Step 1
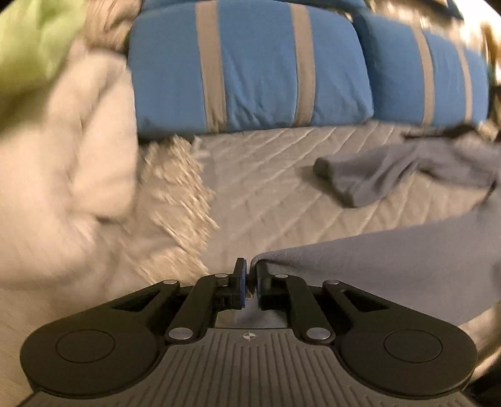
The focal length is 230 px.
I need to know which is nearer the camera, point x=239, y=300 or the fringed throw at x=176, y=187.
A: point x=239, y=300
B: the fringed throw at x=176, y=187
A: point x=239, y=300
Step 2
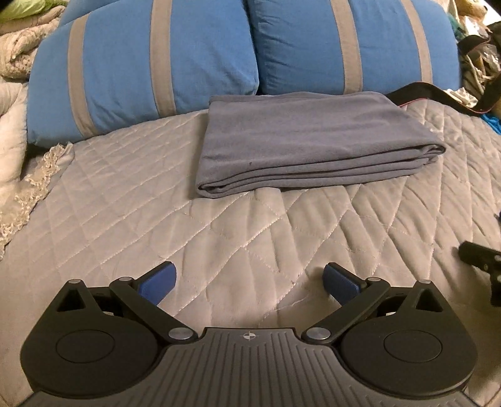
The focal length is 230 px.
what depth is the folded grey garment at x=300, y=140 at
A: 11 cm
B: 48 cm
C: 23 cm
C: 23 cm
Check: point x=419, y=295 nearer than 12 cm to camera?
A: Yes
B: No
A: Yes
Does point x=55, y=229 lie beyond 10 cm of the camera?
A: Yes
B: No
A: Yes
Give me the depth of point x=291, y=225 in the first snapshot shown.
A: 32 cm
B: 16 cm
A: 32 cm
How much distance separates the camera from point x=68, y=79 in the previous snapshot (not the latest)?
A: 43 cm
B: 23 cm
B: 23 cm
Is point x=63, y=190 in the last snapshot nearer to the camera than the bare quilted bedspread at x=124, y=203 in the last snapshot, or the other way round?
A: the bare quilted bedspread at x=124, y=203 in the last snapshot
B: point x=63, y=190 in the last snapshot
A: the bare quilted bedspread at x=124, y=203 in the last snapshot
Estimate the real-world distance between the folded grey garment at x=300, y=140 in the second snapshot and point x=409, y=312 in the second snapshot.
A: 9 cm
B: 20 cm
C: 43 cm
B: 20 cm
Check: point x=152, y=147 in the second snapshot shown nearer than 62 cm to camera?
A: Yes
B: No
A: Yes
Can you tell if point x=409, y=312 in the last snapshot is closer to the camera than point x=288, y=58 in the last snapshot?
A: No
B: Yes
B: Yes
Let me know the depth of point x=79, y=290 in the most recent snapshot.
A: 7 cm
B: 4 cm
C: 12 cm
A: 7 cm
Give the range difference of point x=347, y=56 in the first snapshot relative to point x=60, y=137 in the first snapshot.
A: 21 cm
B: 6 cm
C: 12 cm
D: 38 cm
A: 21 cm
